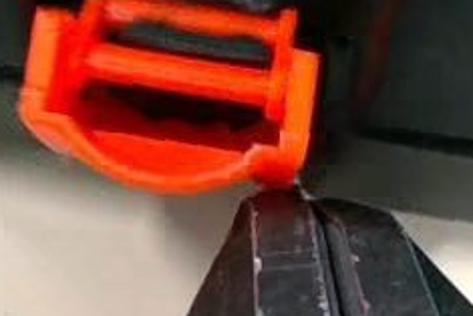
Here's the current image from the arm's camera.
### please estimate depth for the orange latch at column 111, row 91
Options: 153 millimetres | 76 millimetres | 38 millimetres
76 millimetres

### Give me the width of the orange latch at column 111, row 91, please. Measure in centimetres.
1.8 centimetres

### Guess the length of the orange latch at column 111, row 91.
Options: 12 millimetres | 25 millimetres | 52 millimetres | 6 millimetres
25 millimetres

